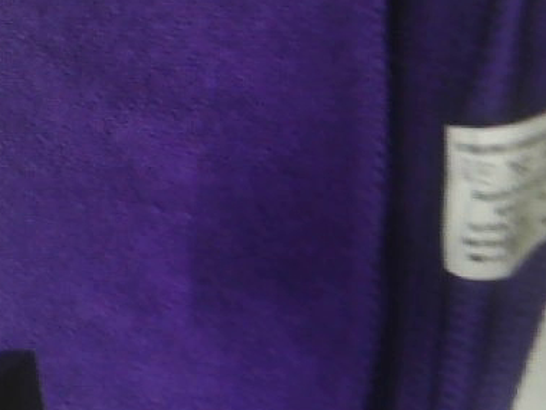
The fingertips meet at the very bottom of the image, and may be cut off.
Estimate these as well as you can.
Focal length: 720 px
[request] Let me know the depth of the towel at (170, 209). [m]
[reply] Estimated at 0.139 metres.
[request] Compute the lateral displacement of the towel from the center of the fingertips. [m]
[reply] Probably 0.027 metres left.
